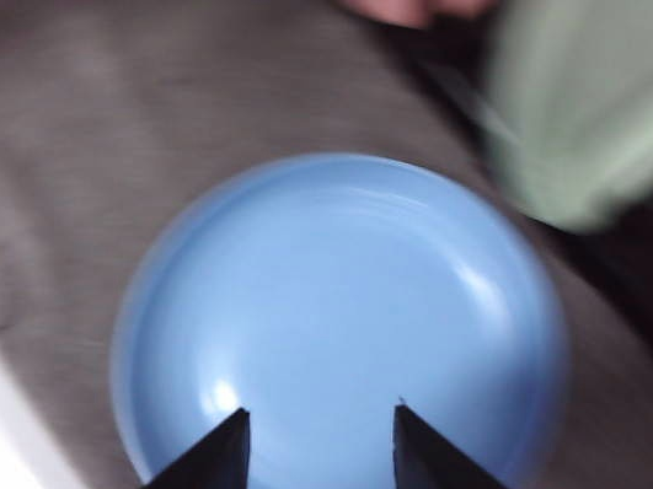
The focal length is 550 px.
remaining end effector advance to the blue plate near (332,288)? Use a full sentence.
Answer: Moving straight along its axis, the tool tip reaches the level of the blue plate near (332,288) after 15.9cm.
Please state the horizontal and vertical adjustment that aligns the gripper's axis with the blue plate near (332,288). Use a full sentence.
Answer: The sideways and vertical offset from the gripper's axis to the blue plate near (332,288) is 0.6cm to the right and 2.7cm down.
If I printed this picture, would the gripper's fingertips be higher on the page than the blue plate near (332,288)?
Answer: No.
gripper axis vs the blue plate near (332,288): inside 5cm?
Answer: Yes
